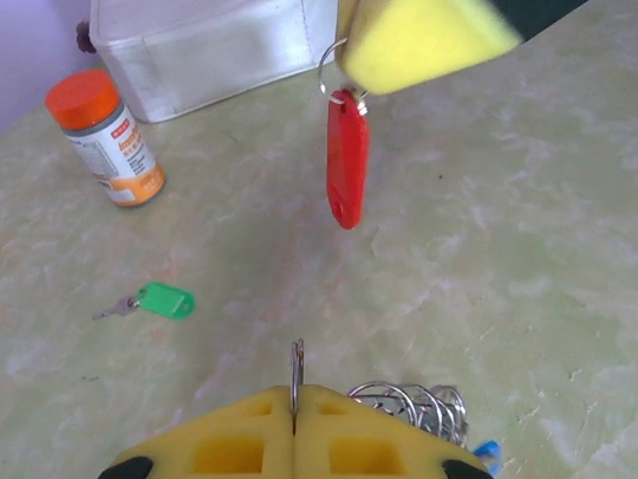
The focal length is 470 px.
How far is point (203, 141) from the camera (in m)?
0.457
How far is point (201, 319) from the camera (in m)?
0.322
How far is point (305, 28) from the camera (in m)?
0.464
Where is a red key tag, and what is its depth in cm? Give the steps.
Pixel: (347, 170)
Edge pixels: (327, 158), (368, 158)
Span in pixels = 368 - 327 = 41 px
Physical span ≈ 1.3 cm
Distance from the camera = focal length · physical span / span in pixels = 470 · 1.3 / 41 = 14.9 cm
